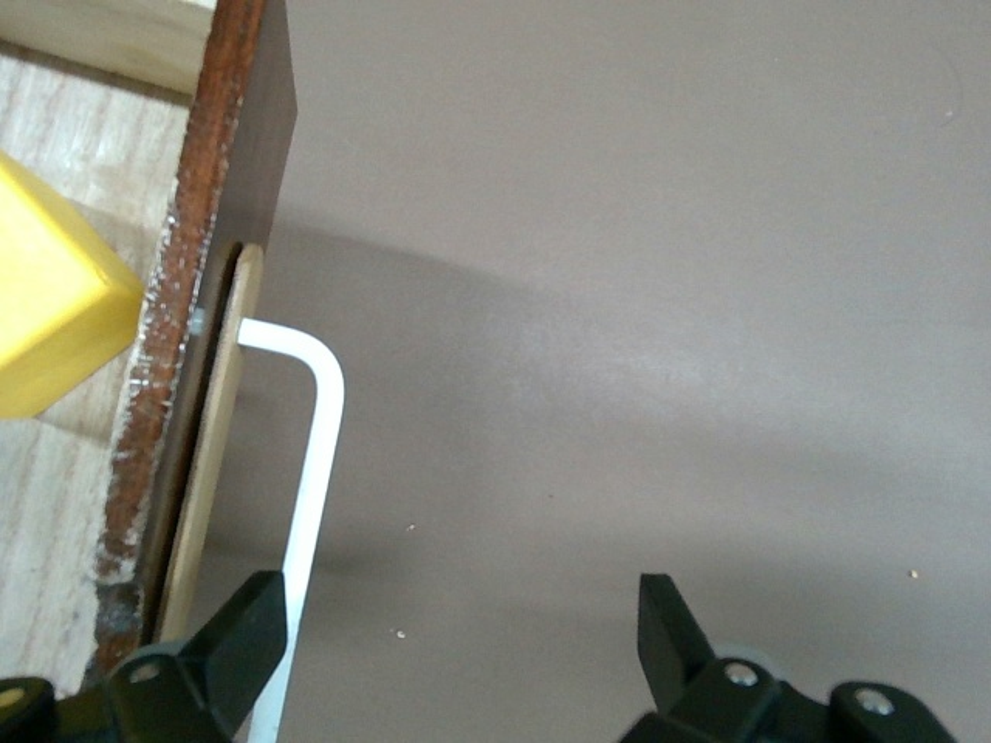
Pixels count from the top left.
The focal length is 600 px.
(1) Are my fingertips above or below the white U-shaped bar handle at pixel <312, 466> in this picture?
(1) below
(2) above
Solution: 1
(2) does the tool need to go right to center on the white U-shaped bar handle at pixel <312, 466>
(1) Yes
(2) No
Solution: 2
